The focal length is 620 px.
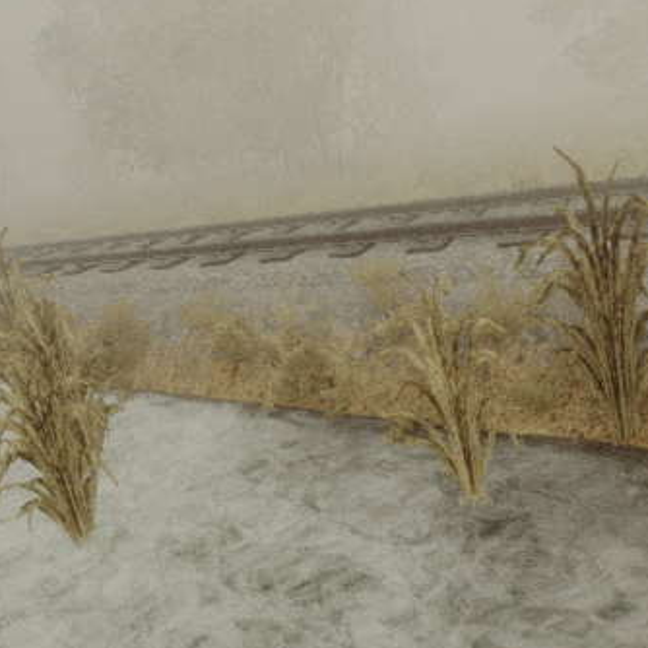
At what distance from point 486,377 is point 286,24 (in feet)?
56.2

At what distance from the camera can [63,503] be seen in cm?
405

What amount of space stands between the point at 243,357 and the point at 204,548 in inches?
88.2

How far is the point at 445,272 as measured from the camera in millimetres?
6215

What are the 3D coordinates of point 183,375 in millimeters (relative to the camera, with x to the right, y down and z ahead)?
(-1429, 497, 6295)

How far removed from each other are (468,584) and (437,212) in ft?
19.6

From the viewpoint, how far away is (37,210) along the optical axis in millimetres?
29476

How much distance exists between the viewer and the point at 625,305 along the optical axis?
3685 millimetres

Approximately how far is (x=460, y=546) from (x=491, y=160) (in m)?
14.2

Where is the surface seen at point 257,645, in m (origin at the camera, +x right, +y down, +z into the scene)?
(-0.35, 1.61, 3.28)

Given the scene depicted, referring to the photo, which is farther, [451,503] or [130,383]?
[130,383]

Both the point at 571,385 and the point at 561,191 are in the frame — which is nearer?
the point at 571,385

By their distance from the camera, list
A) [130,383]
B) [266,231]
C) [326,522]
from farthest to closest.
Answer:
[266,231] > [130,383] > [326,522]

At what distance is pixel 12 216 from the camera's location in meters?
32.5

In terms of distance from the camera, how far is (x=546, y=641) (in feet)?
9.74

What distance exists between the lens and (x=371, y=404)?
478cm

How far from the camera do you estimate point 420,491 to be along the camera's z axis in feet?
13.5

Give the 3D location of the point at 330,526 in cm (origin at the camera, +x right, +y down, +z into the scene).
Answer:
(4, 125, 401)

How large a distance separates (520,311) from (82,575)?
370cm

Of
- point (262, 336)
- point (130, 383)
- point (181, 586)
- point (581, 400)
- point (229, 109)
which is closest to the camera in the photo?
point (181, 586)

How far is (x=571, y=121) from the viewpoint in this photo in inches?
906

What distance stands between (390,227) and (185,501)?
13.2 feet

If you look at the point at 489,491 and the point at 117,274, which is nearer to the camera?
the point at 489,491
